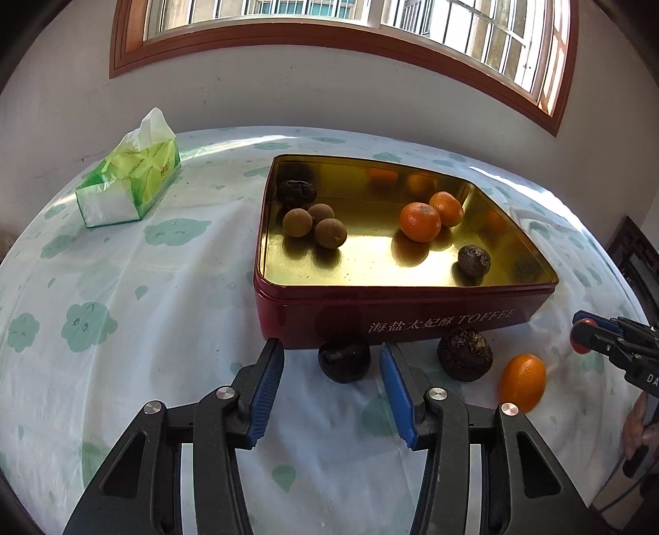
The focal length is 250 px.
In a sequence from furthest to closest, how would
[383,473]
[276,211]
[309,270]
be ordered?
[276,211] > [309,270] > [383,473]

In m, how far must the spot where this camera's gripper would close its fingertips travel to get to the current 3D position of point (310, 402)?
0.033

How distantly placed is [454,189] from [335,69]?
0.492m

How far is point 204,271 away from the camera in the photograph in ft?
0.566

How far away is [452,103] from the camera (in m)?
0.550

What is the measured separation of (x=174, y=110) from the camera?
18.91 inches

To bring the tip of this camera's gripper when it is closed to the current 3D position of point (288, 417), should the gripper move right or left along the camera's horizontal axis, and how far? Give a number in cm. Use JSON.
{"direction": "left", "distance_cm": 2.1}

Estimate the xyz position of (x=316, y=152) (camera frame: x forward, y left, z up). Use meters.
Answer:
(0.382, 0.023, 0.208)

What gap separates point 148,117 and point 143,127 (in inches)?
0.59

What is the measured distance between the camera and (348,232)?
230 millimetres

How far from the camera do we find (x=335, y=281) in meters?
0.185

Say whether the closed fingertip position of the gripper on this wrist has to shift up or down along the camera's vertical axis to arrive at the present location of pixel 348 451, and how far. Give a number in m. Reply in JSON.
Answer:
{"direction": "down", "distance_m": 0.051}

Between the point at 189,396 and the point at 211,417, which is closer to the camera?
the point at 211,417

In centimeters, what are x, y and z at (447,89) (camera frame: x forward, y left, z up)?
(51.8, -33.3, 54.4)

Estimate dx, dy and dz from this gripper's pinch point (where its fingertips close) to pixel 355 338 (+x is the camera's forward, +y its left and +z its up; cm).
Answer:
(0.1, -1.3, 0.3)

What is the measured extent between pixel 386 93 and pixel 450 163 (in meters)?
0.270

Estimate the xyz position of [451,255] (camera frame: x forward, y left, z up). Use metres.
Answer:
(0.231, -0.119, 0.023)

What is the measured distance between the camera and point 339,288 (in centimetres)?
11.2

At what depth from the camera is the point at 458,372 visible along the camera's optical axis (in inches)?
5.12

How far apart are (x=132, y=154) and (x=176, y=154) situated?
0.274 feet

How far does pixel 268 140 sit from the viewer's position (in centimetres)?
40.8

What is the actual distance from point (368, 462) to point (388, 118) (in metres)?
0.737

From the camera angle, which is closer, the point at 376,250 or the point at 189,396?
the point at 189,396

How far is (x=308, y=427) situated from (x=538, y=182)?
3.857 ft

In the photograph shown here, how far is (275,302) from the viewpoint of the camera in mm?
112

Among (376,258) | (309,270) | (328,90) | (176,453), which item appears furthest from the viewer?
(328,90)

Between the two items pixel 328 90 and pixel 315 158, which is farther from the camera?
pixel 328 90
